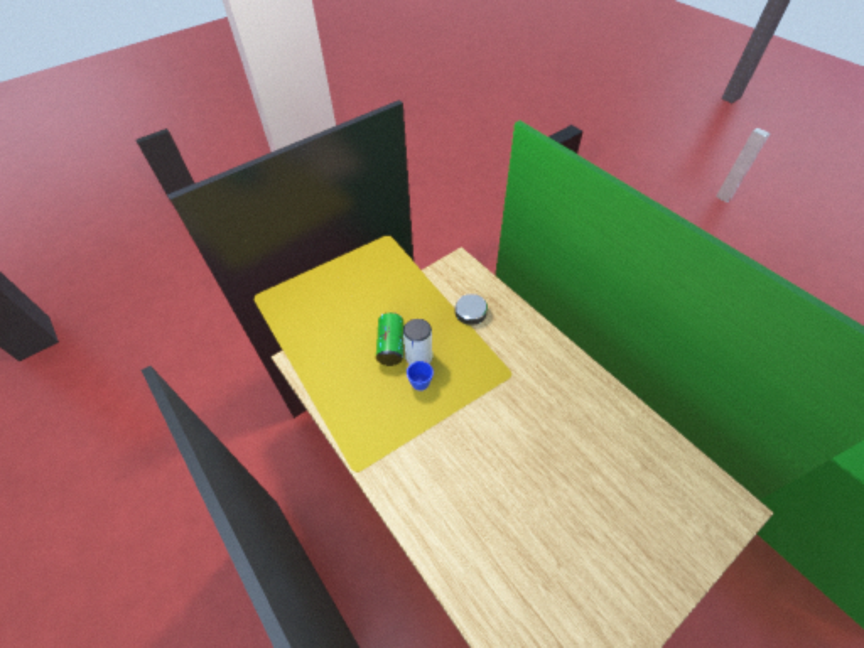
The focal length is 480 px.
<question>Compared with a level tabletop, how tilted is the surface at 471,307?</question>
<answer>2°</answer>
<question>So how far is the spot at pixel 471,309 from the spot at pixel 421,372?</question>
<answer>21.7 cm</answer>
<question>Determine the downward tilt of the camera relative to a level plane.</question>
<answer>53°</answer>
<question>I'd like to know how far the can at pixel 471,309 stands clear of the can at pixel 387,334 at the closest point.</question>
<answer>13.9 cm</answer>
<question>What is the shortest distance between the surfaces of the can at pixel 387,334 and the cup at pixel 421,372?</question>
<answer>3.6 cm</answer>
